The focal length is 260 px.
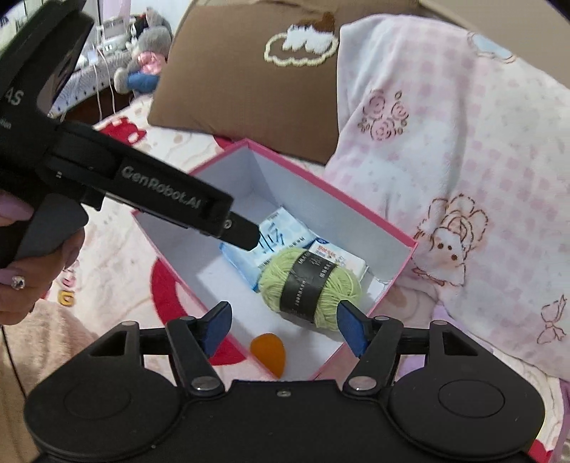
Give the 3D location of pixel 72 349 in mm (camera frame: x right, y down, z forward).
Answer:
(-222, 108, 200)

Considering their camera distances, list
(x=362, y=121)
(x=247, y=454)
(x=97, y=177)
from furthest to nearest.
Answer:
(x=362, y=121) > (x=97, y=177) > (x=247, y=454)

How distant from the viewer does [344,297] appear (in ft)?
0.901

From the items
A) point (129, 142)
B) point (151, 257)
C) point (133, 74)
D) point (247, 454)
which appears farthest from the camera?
point (133, 74)

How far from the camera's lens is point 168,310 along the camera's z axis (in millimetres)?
331

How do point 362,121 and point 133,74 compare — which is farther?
point 133,74

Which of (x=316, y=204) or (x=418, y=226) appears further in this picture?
(x=316, y=204)

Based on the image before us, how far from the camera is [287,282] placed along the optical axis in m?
0.289

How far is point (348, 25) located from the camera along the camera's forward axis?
28.7 centimetres

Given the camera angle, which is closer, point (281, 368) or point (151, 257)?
point (281, 368)

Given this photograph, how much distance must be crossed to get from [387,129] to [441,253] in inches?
6.80

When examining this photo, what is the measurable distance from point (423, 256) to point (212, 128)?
0.507 m

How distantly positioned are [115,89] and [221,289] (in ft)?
3.989

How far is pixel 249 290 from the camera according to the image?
1.159 ft

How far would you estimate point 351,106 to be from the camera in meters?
0.342

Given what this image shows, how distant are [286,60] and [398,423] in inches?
19.81

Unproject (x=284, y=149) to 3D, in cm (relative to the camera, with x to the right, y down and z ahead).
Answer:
(0.2, -18.9, 48.9)

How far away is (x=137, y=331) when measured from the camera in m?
0.078

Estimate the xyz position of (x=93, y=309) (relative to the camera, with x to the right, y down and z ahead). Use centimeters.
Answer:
(-28.4, 9.3, 31.8)

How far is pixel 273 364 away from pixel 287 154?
0.391 metres

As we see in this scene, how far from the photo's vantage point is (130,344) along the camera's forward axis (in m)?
0.070

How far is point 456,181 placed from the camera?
271 millimetres

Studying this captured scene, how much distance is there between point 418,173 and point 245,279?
0.867 ft
